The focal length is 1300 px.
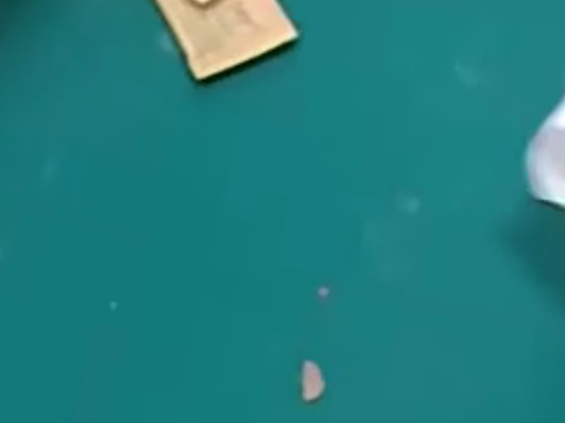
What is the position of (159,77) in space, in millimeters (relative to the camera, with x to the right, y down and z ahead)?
(-38, -42, 403)

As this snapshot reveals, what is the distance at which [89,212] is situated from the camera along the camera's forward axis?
1.263 feet

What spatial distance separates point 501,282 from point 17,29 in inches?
6.70

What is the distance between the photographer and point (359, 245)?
15.16 inches

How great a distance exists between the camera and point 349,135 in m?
0.40

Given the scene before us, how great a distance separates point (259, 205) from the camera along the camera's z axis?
1.272 ft

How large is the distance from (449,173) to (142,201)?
0.303 feet

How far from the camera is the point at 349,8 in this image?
1.363ft

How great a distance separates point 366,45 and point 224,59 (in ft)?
0.15

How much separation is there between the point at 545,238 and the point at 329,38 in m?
0.09

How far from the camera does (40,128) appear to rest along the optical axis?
39.5 centimetres

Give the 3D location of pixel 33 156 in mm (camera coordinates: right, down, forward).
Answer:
(-76, -17, 390)

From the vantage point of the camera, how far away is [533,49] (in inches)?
16.17

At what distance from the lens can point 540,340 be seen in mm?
383

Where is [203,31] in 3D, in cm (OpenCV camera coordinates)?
(-2.5, -5.7, 40.8)

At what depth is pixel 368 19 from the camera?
0.41 meters

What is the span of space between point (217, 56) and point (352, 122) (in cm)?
4.7
